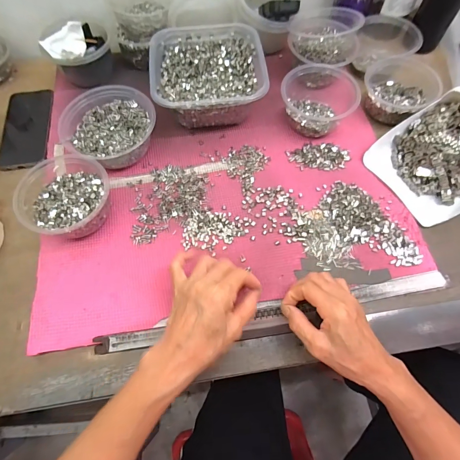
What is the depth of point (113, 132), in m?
0.442
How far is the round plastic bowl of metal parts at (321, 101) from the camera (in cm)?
48.6
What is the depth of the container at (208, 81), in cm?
50.2
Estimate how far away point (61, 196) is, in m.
0.385
